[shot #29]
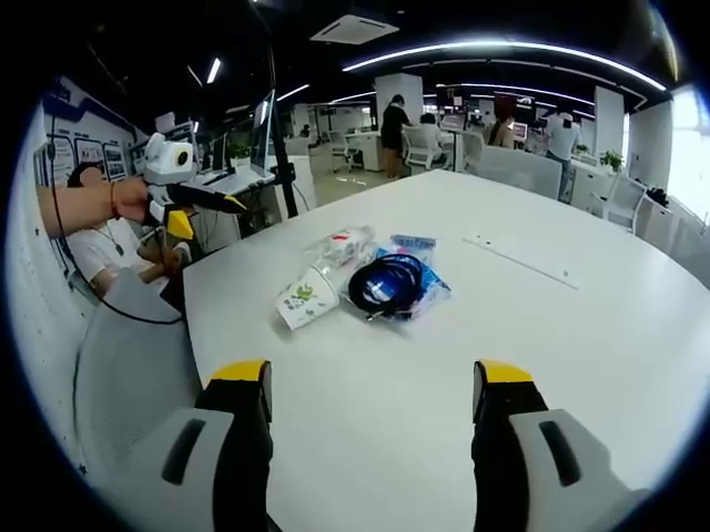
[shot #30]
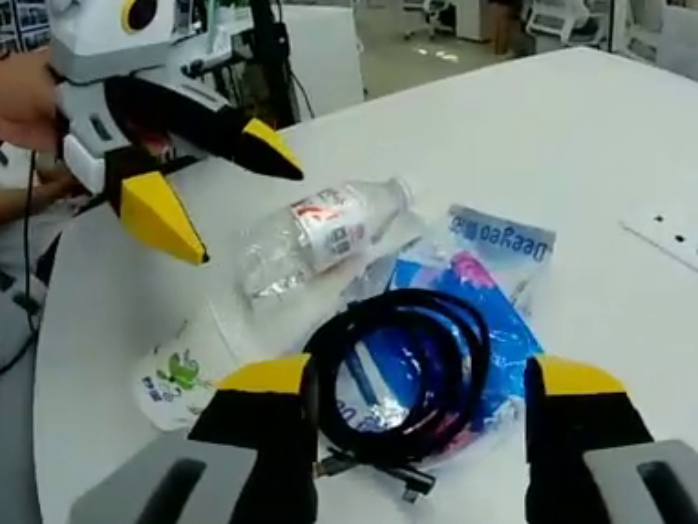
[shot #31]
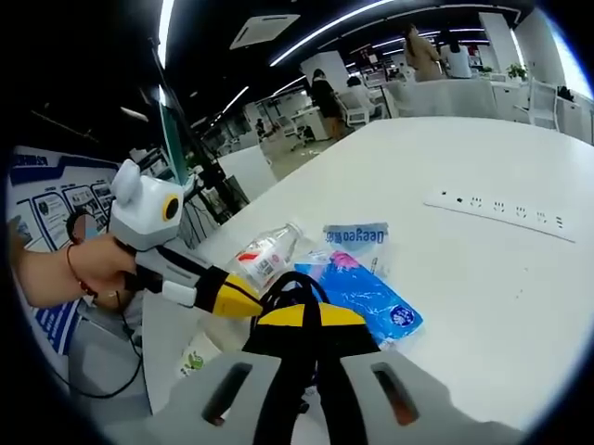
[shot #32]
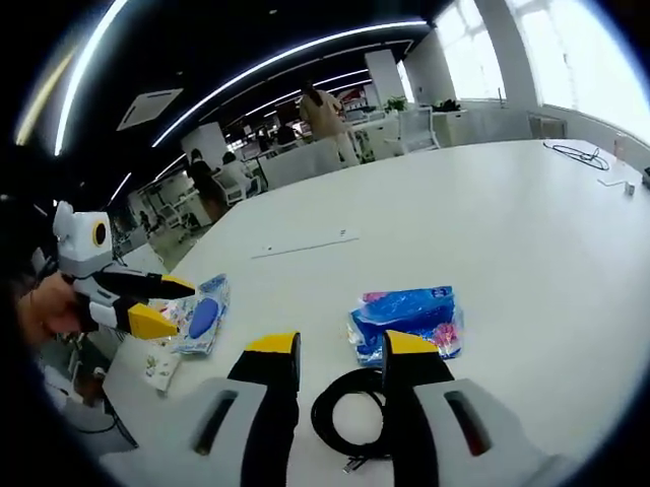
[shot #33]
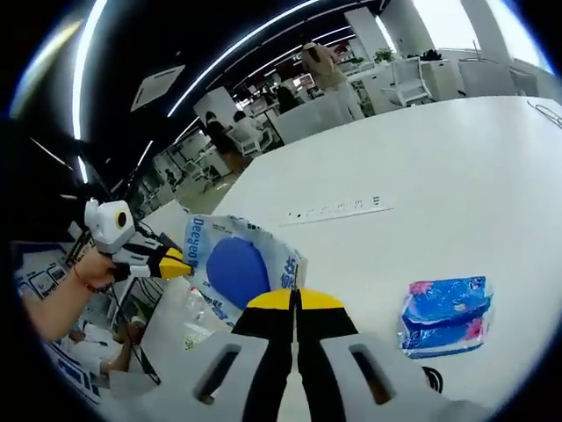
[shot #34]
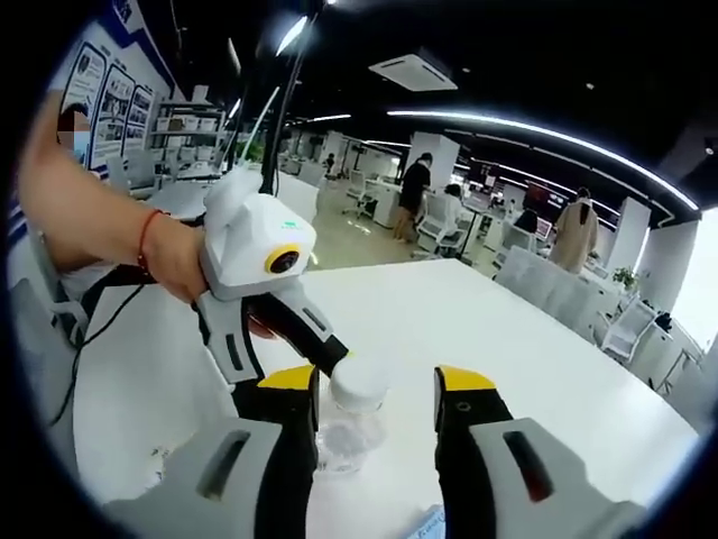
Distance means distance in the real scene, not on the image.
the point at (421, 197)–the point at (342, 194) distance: 2.032 meters
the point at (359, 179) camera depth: 4.715 meters
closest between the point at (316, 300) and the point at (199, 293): The point at (199, 293)
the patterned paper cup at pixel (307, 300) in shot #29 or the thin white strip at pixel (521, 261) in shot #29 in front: The patterned paper cup
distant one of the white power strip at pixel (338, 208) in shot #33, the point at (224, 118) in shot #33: The point at (224, 118) in shot #33
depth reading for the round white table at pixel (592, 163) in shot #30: 0.374 meters
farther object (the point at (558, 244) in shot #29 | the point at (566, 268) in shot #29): The point at (558, 244) in shot #29
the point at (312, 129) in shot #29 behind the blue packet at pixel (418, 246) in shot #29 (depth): 4.671 meters
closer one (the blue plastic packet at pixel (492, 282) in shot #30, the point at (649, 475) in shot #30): The point at (649, 475) in shot #30
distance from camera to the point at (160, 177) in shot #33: 4.602 meters
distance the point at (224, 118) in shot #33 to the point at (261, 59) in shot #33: 2.091 meters
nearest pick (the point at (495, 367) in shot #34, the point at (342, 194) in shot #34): The point at (495, 367) in shot #34
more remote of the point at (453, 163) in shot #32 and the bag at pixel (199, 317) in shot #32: The point at (453, 163) in shot #32
